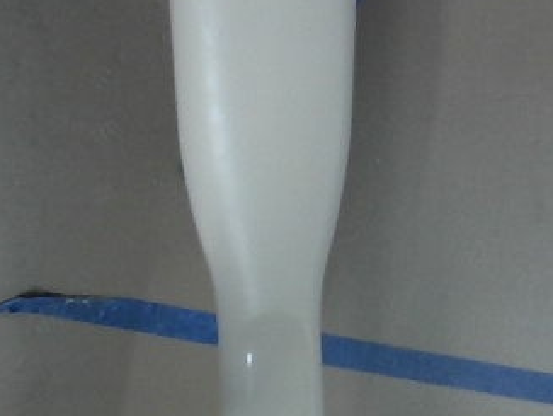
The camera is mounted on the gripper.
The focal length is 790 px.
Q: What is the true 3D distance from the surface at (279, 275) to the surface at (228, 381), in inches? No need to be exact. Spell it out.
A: One inch
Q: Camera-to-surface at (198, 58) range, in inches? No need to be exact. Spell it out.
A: Seven inches
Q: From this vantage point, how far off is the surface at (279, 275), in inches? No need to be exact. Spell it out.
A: Seven inches
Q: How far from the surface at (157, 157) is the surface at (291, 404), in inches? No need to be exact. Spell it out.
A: Three inches
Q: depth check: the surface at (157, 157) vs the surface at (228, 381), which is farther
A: The surface at (157, 157)
